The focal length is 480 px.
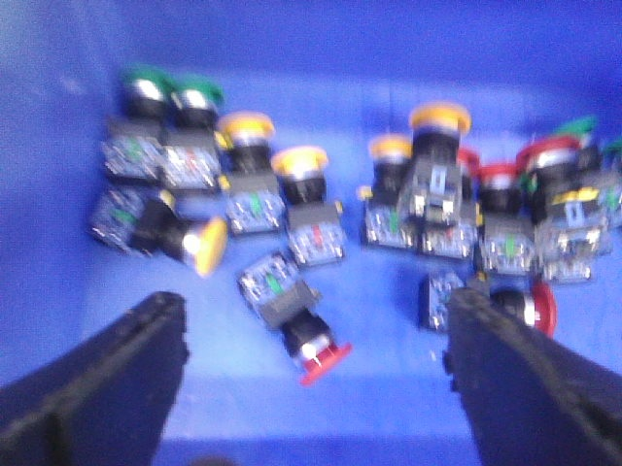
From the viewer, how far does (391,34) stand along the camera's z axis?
0.315m

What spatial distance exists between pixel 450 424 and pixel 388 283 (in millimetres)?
94

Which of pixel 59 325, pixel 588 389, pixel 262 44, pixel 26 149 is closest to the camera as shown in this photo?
pixel 588 389

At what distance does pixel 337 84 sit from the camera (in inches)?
13.75

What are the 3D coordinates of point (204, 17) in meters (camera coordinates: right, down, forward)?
(-0.066, -0.119, 0.295)

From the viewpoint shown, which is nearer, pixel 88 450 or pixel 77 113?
pixel 88 450

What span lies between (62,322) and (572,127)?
34.2 cm

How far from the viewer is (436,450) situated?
0.965ft

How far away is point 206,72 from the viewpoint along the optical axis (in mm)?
339

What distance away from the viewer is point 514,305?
0.290 m

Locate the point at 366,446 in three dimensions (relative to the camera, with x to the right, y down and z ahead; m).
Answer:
(0.033, 0.142, 0.290)

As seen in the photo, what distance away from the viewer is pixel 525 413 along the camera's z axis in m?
0.082

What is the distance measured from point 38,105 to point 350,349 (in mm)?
214

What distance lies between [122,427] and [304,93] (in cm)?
29.1

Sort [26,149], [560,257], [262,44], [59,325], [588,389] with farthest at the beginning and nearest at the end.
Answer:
[262,44], [560,257], [59,325], [26,149], [588,389]

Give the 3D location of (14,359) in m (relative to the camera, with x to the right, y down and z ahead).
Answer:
(-0.140, 0.070, 0.225)

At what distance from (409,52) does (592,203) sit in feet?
0.497

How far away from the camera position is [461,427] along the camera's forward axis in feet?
0.984

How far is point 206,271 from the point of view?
0.295 metres

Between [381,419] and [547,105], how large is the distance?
0.256m

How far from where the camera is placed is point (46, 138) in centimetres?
24.7

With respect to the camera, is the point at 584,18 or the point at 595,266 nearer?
the point at 584,18

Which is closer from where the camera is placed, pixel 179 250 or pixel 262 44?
pixel 179 250
